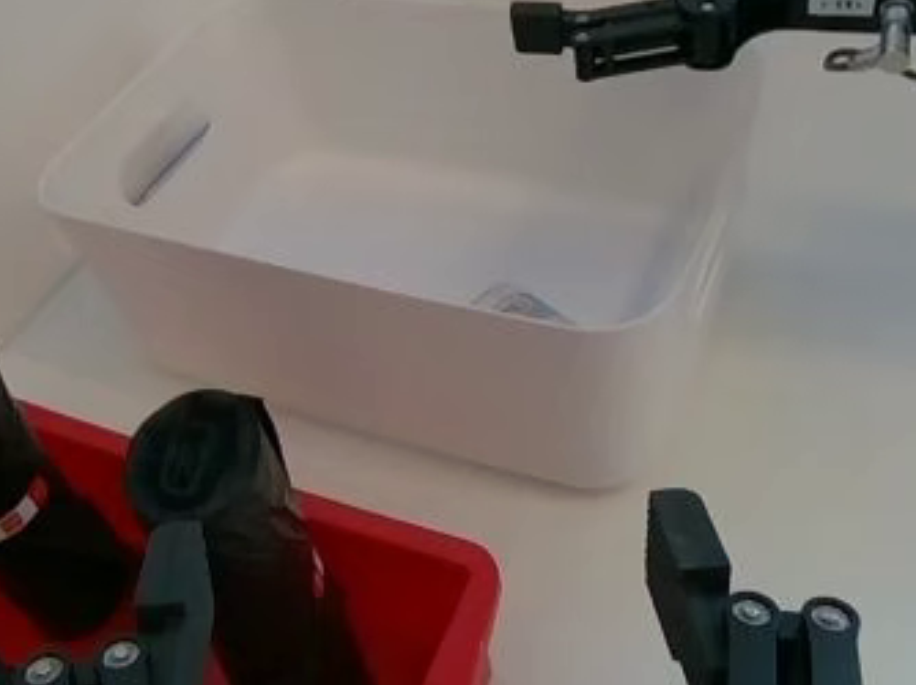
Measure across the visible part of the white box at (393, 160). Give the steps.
Physical span ≈ 21.8 cm
Endpoints: (338, 423), (427, 3)
Span in the image = √((427 - 338)² + (423 - 3)²) = 429 px
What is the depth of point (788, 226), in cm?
55.3
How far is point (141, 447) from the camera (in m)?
0.308
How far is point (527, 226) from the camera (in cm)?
58.1
